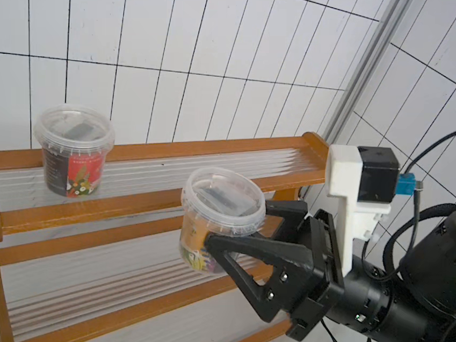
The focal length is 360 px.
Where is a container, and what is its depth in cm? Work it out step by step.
Position in the image: (223, 209)
Edges: (183, 219), (264, 222)
Size in pixels = √((264 - 183)² + (222 - 219)²) = 81 px
True size ≈ 6.2 cm
Distance from the camera = focal length × true size / size in pixels = 360 × 6.2 / 81 = 27.6 cm
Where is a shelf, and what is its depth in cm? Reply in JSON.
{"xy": [85, 208], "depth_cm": 34.7}
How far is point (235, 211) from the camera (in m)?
0.281
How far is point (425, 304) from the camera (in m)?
0.266
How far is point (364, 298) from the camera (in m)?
0.268
